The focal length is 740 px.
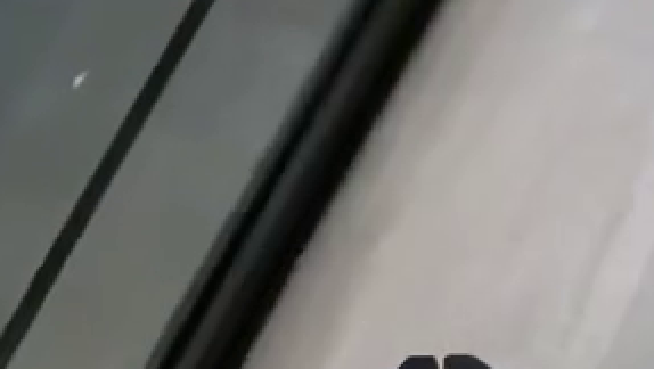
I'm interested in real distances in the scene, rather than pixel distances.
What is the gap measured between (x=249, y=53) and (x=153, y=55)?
290mm

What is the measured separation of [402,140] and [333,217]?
3.2cm

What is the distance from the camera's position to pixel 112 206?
5.316ft

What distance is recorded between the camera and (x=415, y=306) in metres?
0.207

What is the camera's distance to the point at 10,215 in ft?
5.893

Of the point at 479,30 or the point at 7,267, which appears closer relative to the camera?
the point at 479,30

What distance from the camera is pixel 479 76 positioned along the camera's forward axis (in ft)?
0.759

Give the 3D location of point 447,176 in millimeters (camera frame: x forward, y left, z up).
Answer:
(221, -36, 2)

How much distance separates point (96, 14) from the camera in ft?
6.492

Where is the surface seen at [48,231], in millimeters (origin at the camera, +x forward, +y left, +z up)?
(1692, 631, -109)

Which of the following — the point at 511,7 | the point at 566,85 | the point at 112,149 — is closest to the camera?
the point at 566,85

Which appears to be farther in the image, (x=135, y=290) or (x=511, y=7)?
(x=135, y=290)

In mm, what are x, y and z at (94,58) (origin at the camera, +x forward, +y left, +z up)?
(1898, 577, 310)

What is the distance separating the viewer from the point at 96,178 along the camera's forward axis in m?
1.692

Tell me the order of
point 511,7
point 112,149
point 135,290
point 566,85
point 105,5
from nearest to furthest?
point 566,85, point 511,7, point 135,290, point 112,149, point 105,5

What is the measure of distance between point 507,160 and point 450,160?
0.058ft

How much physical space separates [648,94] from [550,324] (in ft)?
0.227

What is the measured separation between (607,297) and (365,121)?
9.4 cm

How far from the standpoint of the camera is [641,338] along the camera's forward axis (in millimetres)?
173

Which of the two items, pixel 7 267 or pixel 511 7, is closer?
pixel 511 7

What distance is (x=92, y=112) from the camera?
180.5cm

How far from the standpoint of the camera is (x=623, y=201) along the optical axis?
0.191 metres

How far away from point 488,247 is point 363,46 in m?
0.079
